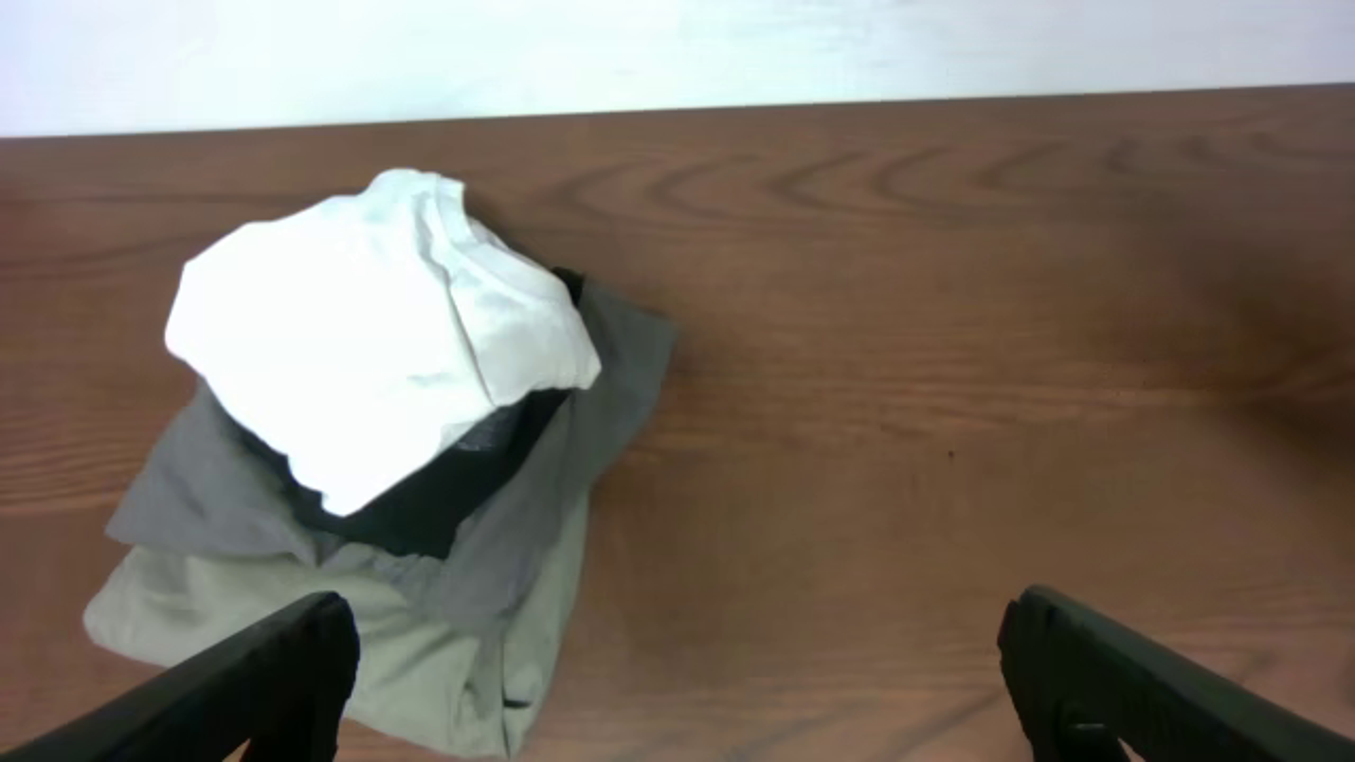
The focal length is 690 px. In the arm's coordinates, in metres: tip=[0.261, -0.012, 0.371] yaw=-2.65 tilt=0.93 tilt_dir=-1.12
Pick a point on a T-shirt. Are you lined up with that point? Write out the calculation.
T-shirt: at (360, 350)
Going straight down, the gripper lands at: (639, 709)
Error right in the picture ≈ -0.160 m
Error up in the picture ≈ 0.171 m
Picture right, in the arm's axes = (cos(yaw), sin(yaw)) = (cos(-2.65), sin(-2.65)) = (-0.882, -0.472)
Picture up, in the arm's axes = (-sin(yaw), cos(yaw)) = (0.472, -0.882)
Move = error right × picture right + error up × picture up = -0.160 × (-0.882, -0.472) + 0.171 × (0.472, -0.882) = (0.222, -0.075) m
Goal = tip + move = (0.261, -0.012) + (0.222, -0.075) = (0.483, -0.087) m
Distance to move = √(0.222² + (-0.075)²) = 0.234 m
Lined up (within 0.02 m)? 0.234 ≥ 0.02, so no
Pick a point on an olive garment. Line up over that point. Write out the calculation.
Olive garment: at (435, 636)
Going straight down, the gripper lands at: (639, 709)
Error right in the picture ≈ -0.122 m
Error up in the picture ≈ 0.036 m
Picture right, in the arm's axes = (cos(yaw), sin(yaw)) = (cos(-2.65), sin(-2.65)) = (-0.882, -0.472)
Picture up, in the arm's axes = (-sin(yaw), cos(yaw)) = (0.472, -0.882)
Move = error right × picture right + error up × picture up = -0.122 × (-0.882, -0.472) + 0.036 × (0.472, -0.882) = (0.125, 0.026) m
Goal = tip + move = (0.261, -0.012) + (0.125, 0.026) = (0.386, 0.014) m
Distance to move = √(0.125² + 0.026²) = 0.128 m
Already lined up (within 0.02 m)? 0.128 ≥ 0.02, so no
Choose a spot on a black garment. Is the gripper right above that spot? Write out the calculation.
Black garment: at (424, 504)
Going straight down, the gripper lands at: (639, 709)
Error right in the picture ≈ -0.126 m
Error up in the picture ≈ 0.100 m
Picture right, in the arm's axes = (cos(yaw), sin(yaw)) = (cos(-2.65), sin(-2.65)) = (-0.882, -0.472)
Picture up, in the arm's axes = (-sin(yaw), cos(yaw)) = (0.472, -0.882)
Move = error right × picture right + error up × picture up = -0.126 × (-0.882, -0.472) + 0.100 × (0.472, -0.882) = (0.158, -0.029) m
Goal = tip + move = (0.261, -0.012) + (0.158, -0.029) = (0.419, -0.041) m
Distance to move = √(0.158² + (-0.029)²) = 0.161 m
Lined up (within 0.02 m)? 0.161 ≥ 0.02, so no
